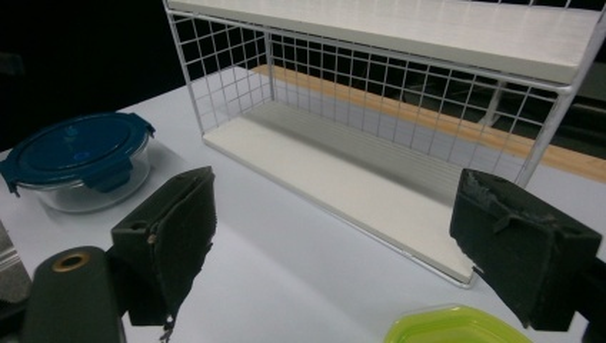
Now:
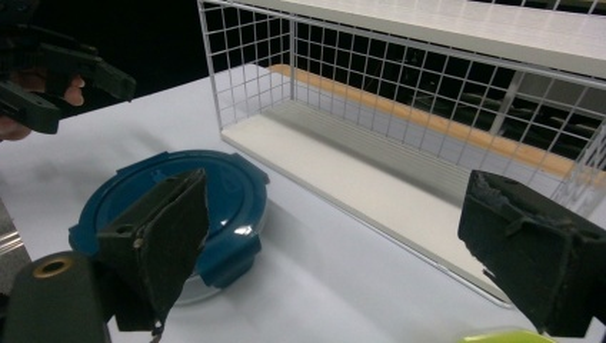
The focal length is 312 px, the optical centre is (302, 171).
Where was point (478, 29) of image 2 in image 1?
[411, 30]
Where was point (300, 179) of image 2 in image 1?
[276, 177]
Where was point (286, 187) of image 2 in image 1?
[264, 187]
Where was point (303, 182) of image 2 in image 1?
[279, 180]
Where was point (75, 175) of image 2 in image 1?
hidden
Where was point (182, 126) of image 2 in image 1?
[167, 132]
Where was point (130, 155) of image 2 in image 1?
hidden
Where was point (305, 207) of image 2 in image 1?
[280, 204]
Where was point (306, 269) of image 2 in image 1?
[278, 262]
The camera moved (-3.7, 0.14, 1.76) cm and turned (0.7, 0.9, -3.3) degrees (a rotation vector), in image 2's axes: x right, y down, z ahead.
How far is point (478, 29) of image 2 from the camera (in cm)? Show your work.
In image 1: (411, 30)
Lens distortion: small
Corrected for the turn = (411, 30) rotated by (-0.7, -0.9, 3.3) degrees = (413, 42)
Parallax in x = 413 - 478 = -65 px
Pixels from centre = 413 - 302 = 111 px
Depth = (focal length × move right - pixels from centre × move ahead) / parallax = (312 × (-3.7) - 111 × 1.76) / (-65) = (-1154.4 - 195.36) / (-65) = -1349.76 / (-65) = 20.8 cm
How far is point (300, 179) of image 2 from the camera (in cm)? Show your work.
In image 1: (276, 177)
Lens distortion: small
Corrected for the turn = (276, 177) rotated by (-0.7, -0.9, 3.3) degrees = (271, 179)
Parallax in x = 271 - 300 = -29 px
Pixels from centre = 271 - 302 = -31 px
Depth = (focal length × move right - pixels from centre × move ahead) / parallax = (312 × (-3.7) - (-31) × 1.76) / (-29) = (-1154.4 - (-54.56)) / (-29) = -1099.84 / (-29) = 37.9 cm
